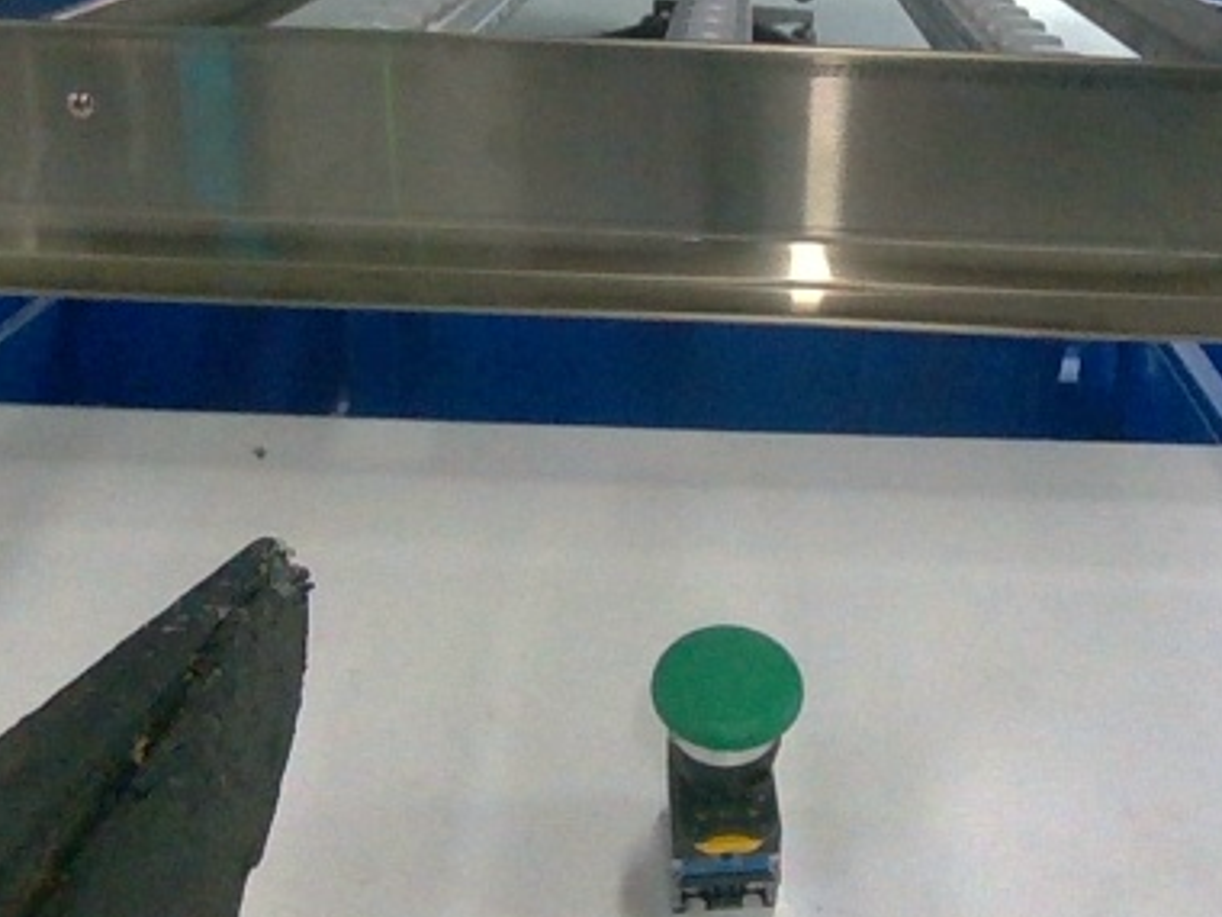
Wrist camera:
how wide the green button is? Give it in centimeters. Number only.
Answer: 3.7
